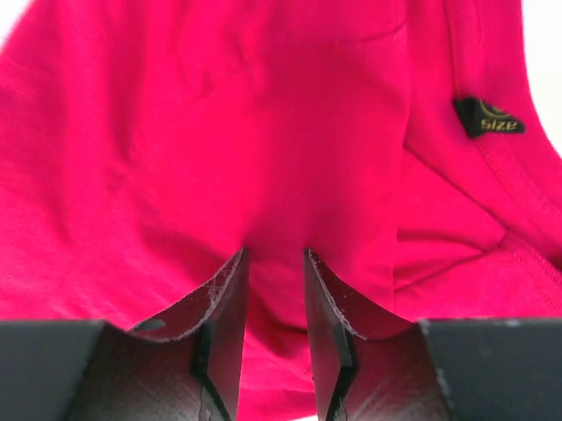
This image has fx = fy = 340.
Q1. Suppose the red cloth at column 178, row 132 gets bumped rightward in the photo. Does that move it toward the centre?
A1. yes

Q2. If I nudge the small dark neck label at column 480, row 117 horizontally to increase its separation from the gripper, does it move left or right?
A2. right

